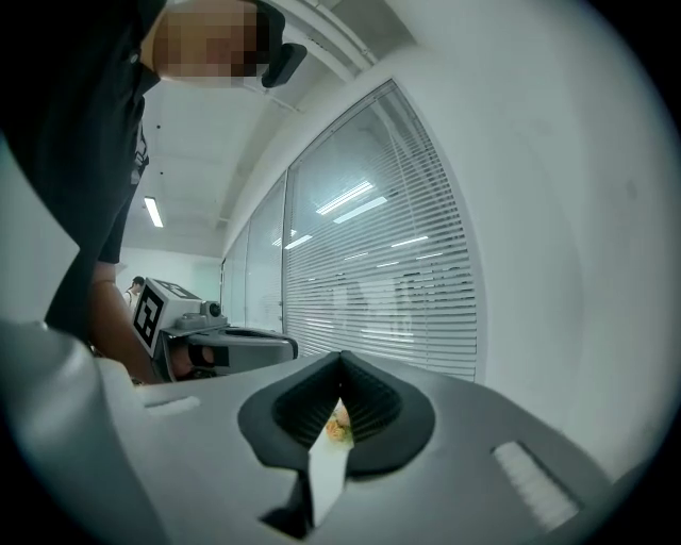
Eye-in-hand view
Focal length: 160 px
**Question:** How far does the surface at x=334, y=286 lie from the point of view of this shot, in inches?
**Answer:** 31.4 inches

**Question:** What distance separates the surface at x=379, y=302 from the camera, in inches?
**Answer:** 24.3 inches

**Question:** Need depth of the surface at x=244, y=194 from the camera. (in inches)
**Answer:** 111.1 inches

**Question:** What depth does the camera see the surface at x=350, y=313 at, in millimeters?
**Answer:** 711 millimeters

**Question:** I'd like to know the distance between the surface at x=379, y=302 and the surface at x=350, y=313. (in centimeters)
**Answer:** 15.7 centimeters

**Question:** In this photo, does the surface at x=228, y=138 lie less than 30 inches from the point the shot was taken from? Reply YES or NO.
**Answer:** NO

